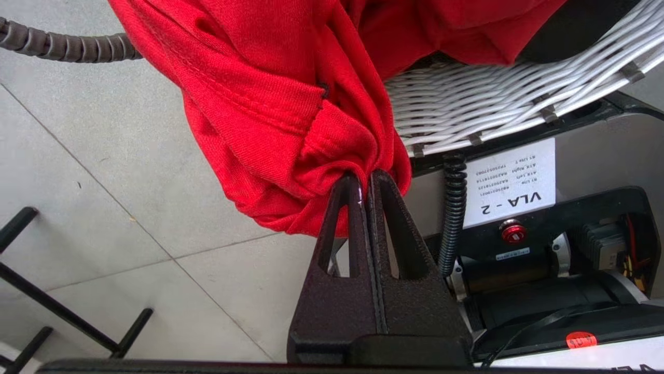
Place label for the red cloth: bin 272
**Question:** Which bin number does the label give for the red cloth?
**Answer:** Bin 272

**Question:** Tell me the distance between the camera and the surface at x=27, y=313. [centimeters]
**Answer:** Around 100.9 cm

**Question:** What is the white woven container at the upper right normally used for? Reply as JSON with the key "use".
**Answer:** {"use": "holding or storing items such as laundry"}

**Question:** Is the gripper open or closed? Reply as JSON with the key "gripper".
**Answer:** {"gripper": "closed"}

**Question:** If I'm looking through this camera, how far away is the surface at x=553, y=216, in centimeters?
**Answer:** Around 37.9 cm

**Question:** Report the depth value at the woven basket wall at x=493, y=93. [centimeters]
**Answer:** Around 23.1 cm

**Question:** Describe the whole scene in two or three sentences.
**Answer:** A black two-fingered gripper is pinching a piece of red fabric above a light tiled floor. Part of the fabric lies over a white woven basket on the right. Below the basket is some black equipment with a red button and a paper label, and black bars are visible at the lower left.

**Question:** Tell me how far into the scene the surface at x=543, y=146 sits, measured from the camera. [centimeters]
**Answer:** Around 32.0 cm

